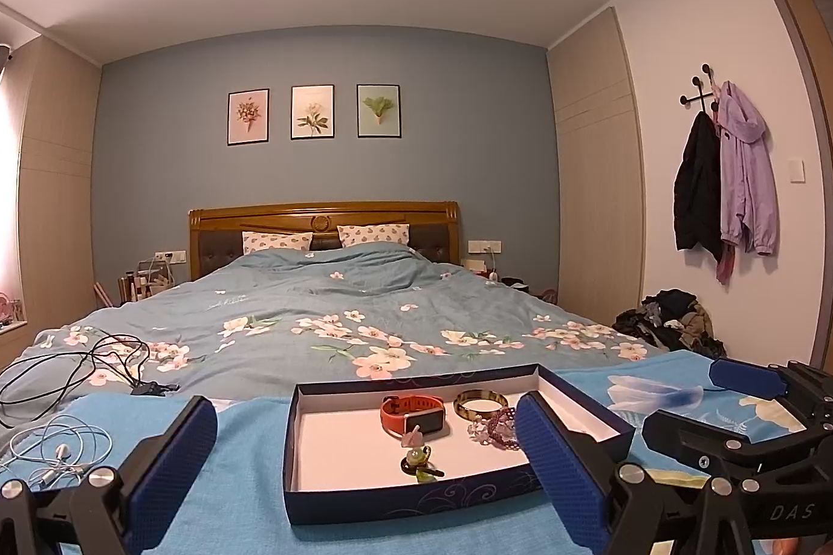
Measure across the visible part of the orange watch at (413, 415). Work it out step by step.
Physical size ≈ 6.2 cm
Opposite edges: (380, 416), (444, 415)
Size in the image = √((444 − 380)² + (416 − 415)²) = 64 px
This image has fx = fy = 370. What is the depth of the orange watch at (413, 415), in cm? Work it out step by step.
Distance = focal length × physical size ÷ size in the image = 370 × 6.2 ÷ 64 = 35.8 cm
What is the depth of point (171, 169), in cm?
229.0
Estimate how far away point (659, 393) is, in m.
0.356
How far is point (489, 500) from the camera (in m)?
0.236
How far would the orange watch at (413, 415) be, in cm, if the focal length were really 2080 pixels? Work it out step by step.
Distance = focal length × physical size ÷ size in the image = 2080 × 6.2 ÷ 64 = 201.5 cm
